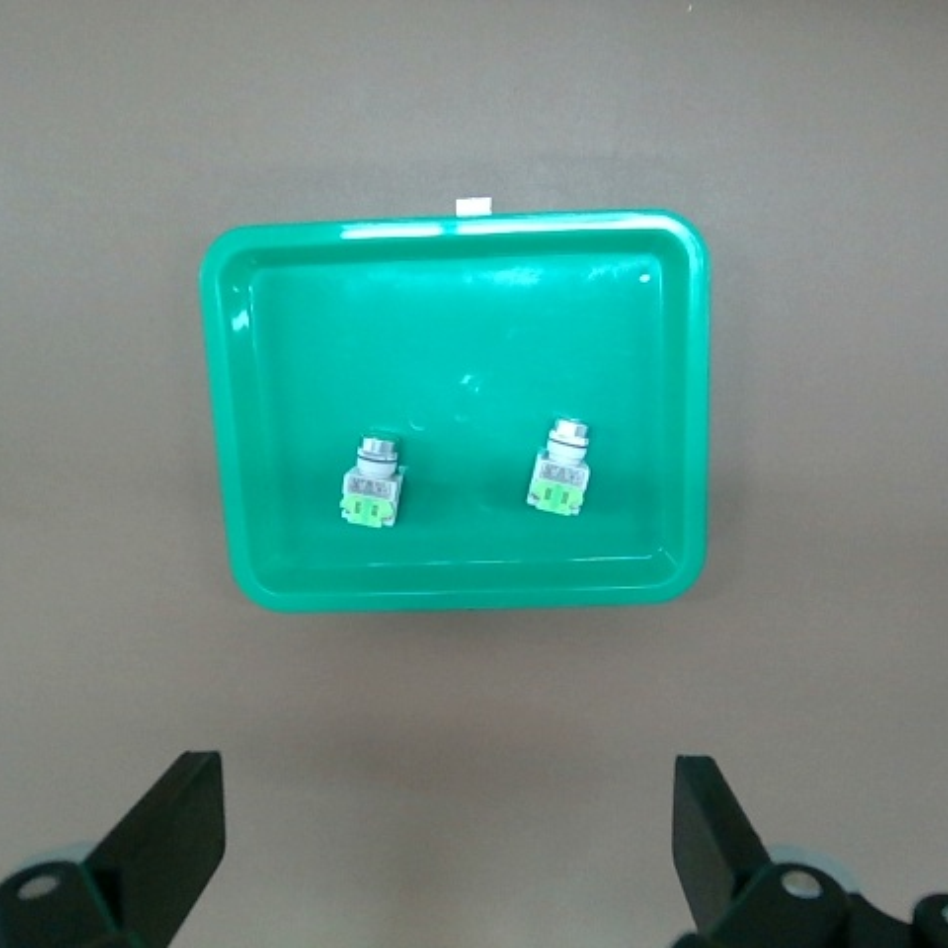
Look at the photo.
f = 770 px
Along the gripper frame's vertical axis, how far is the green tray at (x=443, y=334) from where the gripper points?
13.2 cm up

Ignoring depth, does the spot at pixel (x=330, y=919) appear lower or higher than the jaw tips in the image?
lower

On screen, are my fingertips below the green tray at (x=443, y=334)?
yes

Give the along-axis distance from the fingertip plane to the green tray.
37.8 cm

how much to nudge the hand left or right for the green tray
2.9 cm left

